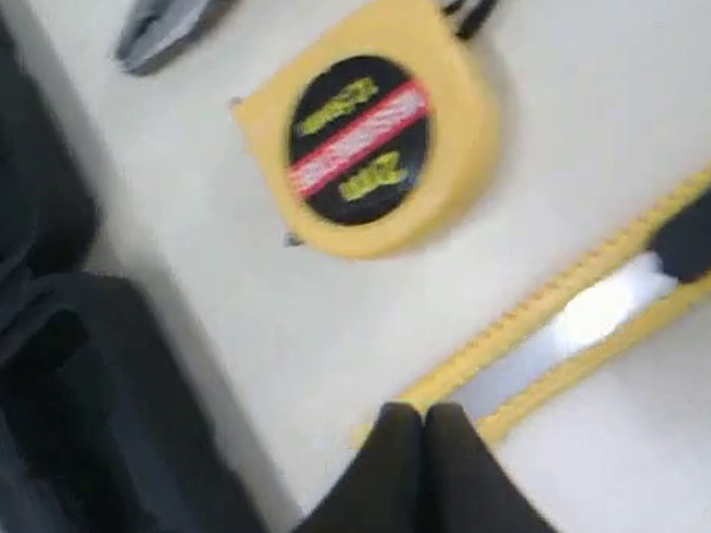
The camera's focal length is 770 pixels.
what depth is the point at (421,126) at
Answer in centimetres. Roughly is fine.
Maybe 18 cm.
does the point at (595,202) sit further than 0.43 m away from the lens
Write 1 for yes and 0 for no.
0
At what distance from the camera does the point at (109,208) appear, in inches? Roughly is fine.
That's 10 in.
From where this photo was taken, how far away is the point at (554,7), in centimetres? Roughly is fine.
Looks like 19 cm.
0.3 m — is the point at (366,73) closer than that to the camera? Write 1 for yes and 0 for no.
1
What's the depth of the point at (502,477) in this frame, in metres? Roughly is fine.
Around 0.09 m.
